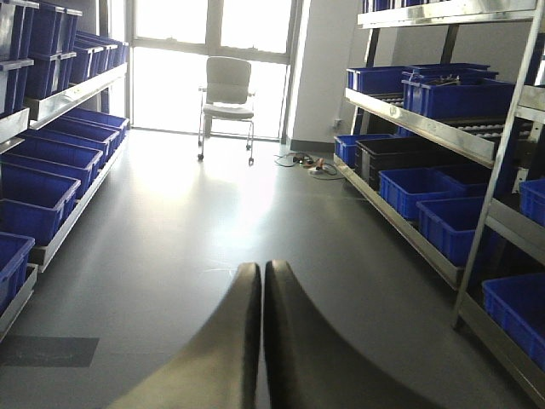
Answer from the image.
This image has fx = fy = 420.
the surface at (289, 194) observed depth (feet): 10.0
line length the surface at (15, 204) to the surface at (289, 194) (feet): 6.2
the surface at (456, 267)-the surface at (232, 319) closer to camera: surface at (232, 319)
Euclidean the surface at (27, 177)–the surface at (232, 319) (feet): 6.5
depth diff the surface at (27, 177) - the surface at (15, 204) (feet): 0.9
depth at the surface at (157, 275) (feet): 6.1
